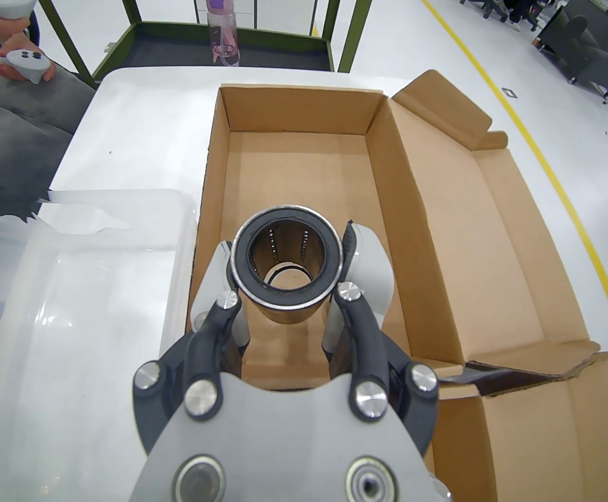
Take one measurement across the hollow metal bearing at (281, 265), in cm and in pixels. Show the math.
Real size ≈ 5.2 cm
Endpoints: (249, 298), (327, 220)
Apparent size = √((327 − 249)² + (298 − 220)²) = 110 px
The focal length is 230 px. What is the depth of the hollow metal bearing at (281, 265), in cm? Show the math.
Depth = focal length × real size / apparent size = 230 × 5.2 / 110 = 10.9 cm
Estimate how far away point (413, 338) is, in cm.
22.6
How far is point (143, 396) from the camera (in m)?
0.06
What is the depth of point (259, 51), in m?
0.73
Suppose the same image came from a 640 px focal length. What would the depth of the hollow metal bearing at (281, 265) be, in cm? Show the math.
Depth = focal length × real size / apparent size = 640 × 5.2 / 110 = 30.3 cm
